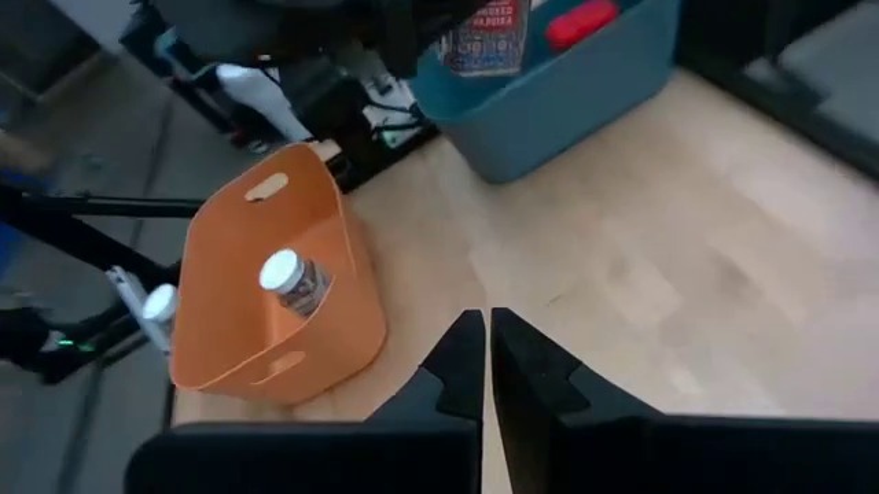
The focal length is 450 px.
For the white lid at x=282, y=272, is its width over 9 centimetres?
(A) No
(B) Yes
A
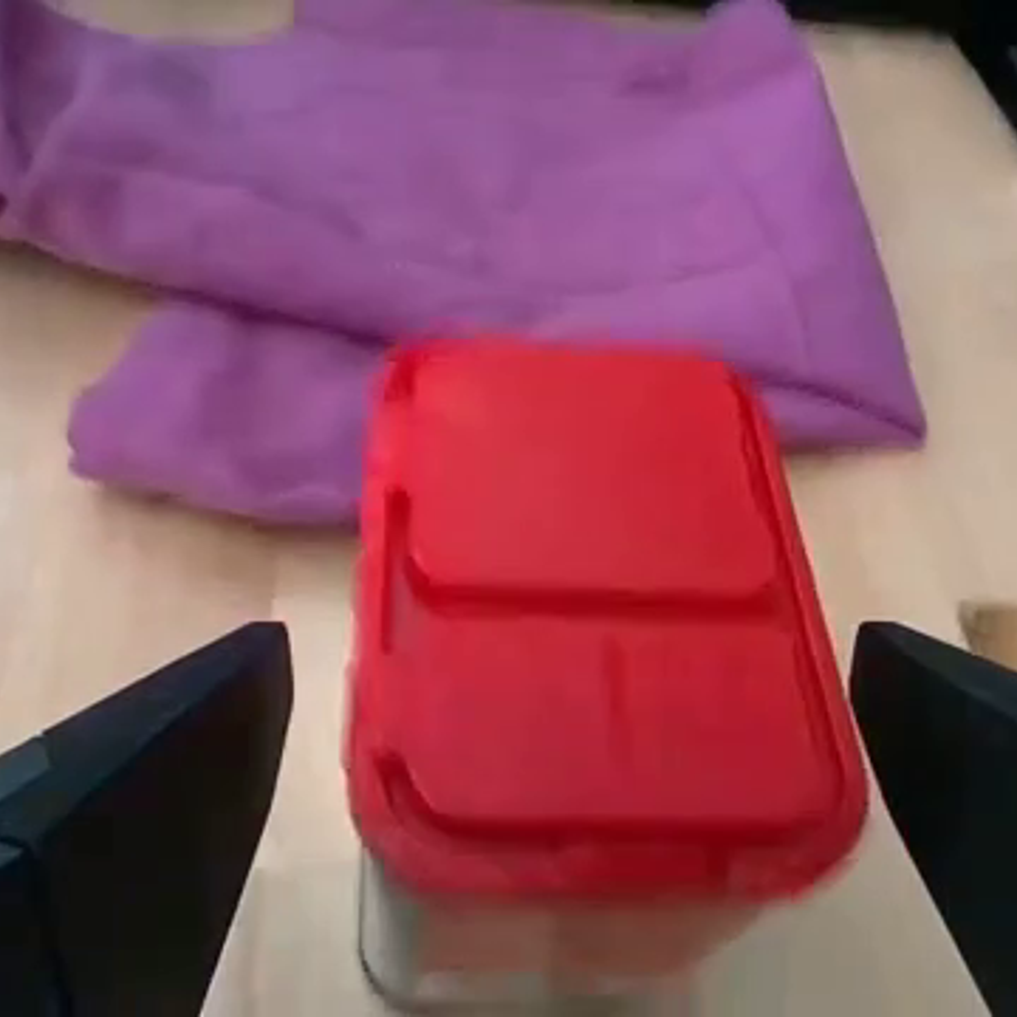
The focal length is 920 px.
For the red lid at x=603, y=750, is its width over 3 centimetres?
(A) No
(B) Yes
B
